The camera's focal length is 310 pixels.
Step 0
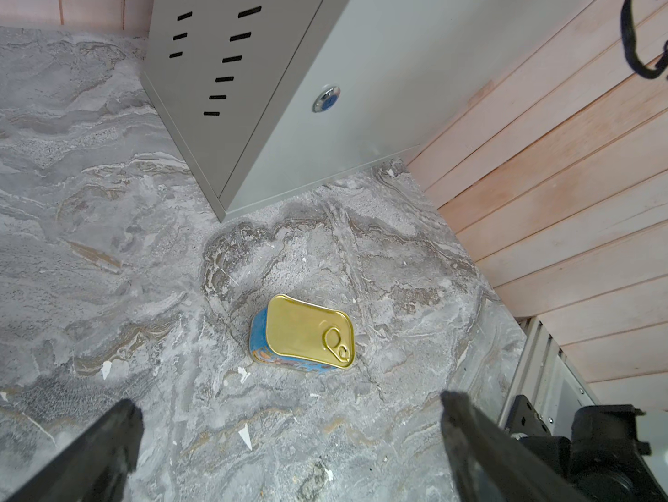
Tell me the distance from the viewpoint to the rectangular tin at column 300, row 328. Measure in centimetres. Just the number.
30
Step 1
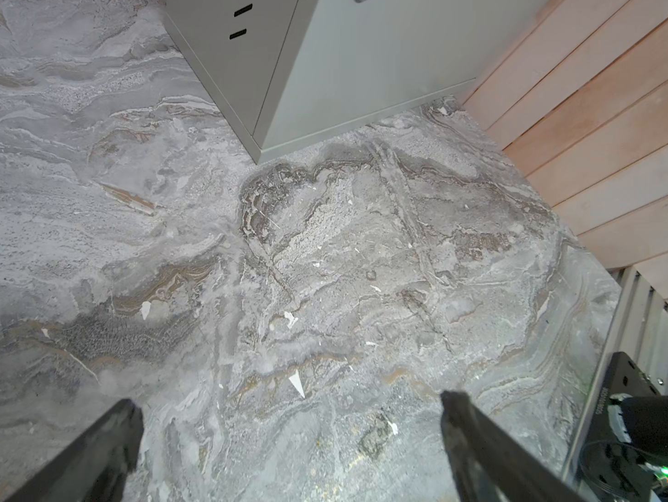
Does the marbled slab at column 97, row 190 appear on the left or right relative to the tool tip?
left
